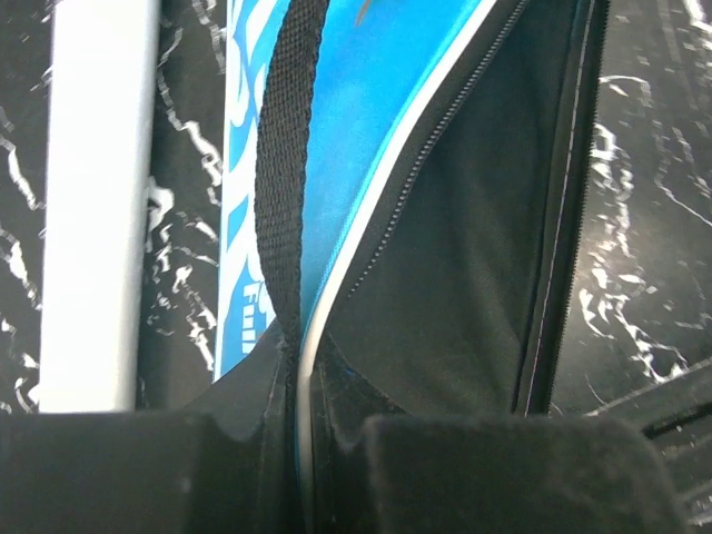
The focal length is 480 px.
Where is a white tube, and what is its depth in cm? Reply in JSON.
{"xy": [105, 30], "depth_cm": 30.1}
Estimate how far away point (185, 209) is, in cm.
36.6
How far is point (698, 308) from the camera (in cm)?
33.4
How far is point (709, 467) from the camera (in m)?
0.34
